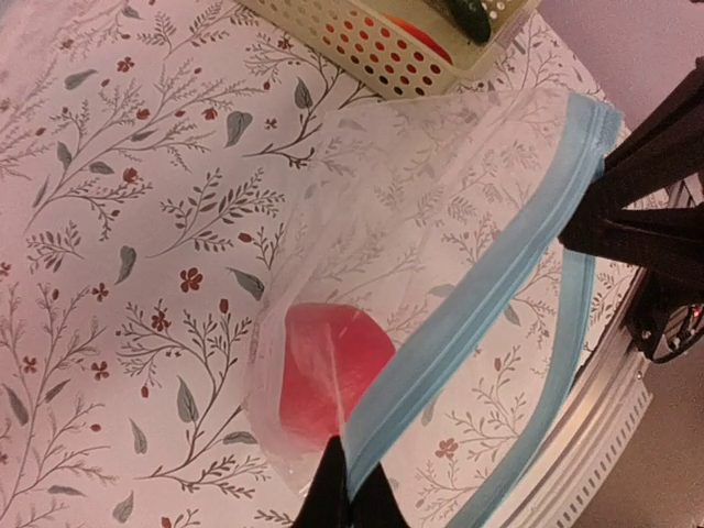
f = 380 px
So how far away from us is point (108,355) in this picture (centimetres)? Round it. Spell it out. twenty-two centimetres
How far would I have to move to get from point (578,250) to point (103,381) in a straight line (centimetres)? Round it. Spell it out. twenty-eight centimetres
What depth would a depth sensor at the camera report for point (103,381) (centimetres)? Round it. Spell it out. twenty-one centimetres
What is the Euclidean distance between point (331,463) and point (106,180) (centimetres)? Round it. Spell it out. twenty-six centimetres
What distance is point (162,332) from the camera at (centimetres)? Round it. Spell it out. twenty-three centimetres
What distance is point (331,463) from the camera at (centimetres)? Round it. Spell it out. eight centimetres
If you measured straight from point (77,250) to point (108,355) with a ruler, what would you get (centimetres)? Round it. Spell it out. eight centimetres
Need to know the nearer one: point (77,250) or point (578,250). point (578,250)
